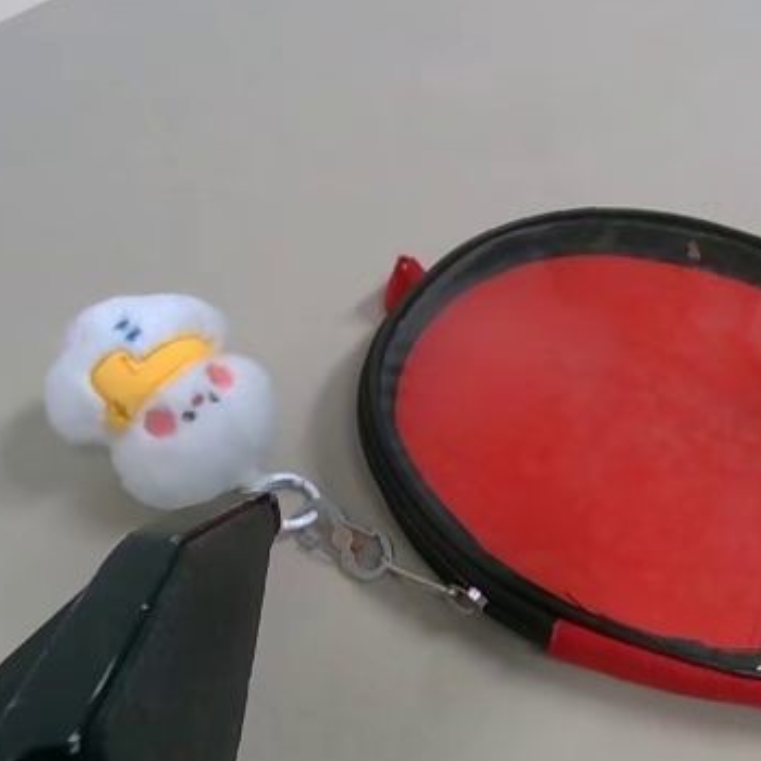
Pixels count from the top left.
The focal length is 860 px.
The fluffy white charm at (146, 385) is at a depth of 20.0 centimeters.
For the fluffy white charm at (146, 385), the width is 5.9 centimeters.
